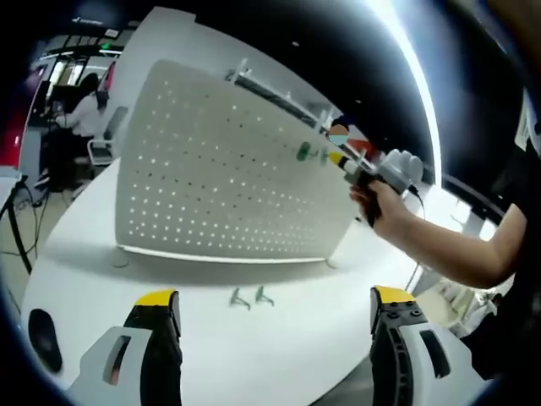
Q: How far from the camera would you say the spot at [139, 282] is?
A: 9.4 inches
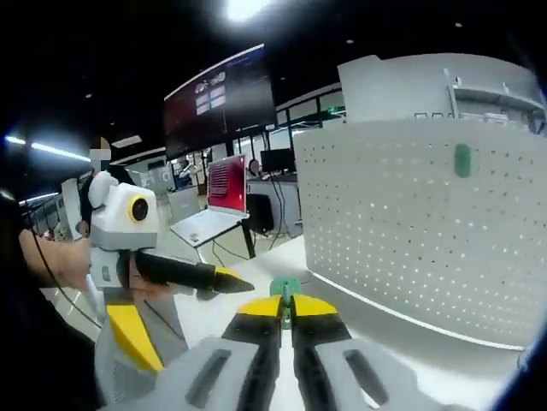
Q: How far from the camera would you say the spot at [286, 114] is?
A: 176.4 inches
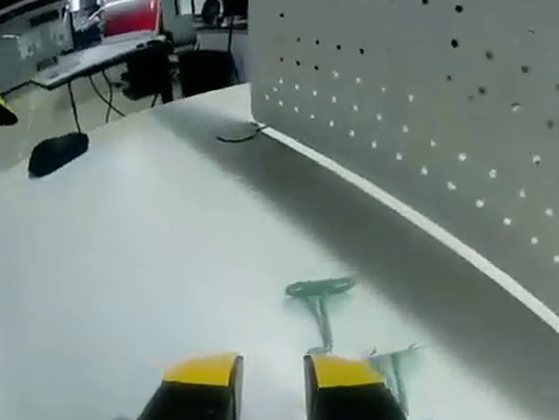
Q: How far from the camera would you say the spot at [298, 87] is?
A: 11.4 inches
